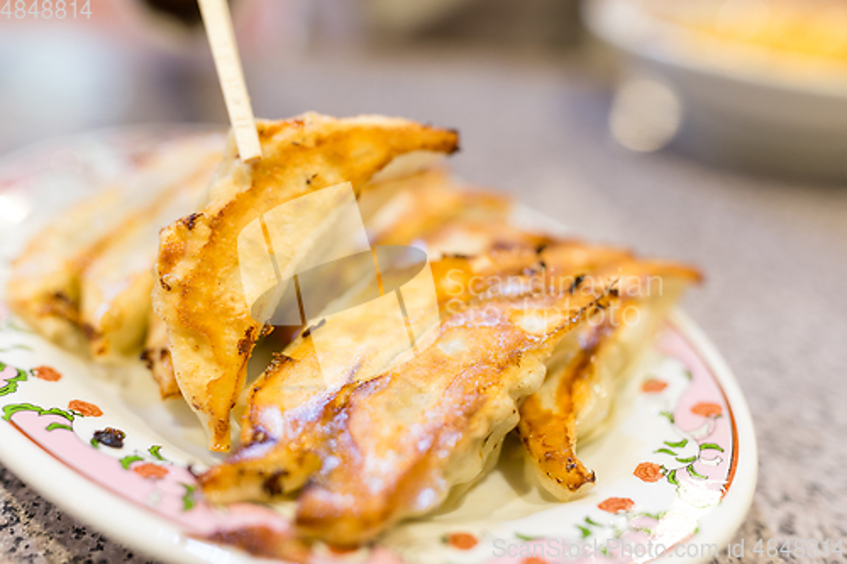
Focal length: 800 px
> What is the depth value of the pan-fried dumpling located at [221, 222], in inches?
approx. 7.5 inches
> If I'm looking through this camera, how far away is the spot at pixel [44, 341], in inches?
approx. 8.3 inches
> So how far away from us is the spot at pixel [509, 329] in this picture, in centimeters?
approx. 19.2 centimeters
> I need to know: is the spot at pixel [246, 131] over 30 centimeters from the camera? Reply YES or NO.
NO
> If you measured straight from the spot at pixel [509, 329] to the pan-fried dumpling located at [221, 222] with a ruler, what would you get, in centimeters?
approx. 7.3 centimeters
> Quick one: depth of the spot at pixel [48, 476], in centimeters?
approx. 15.5 centimeters
